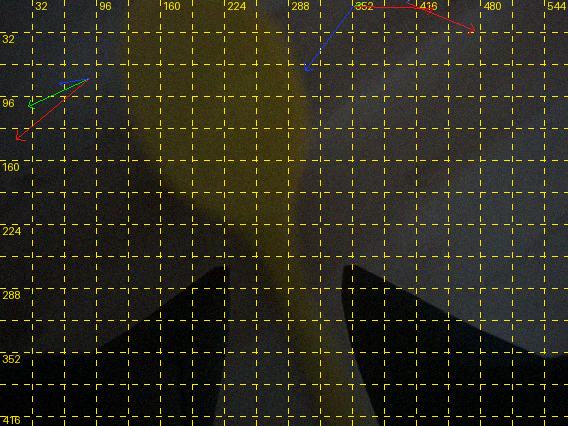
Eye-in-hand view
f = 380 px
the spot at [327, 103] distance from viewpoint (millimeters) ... 119
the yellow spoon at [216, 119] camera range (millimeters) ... 101
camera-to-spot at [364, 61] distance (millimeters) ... 121
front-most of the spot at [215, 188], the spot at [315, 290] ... spot at [215, 188]
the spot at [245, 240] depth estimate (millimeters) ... 118
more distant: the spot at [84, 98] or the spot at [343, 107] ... spot at [343, 107]
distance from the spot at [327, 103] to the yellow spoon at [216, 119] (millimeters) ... 37
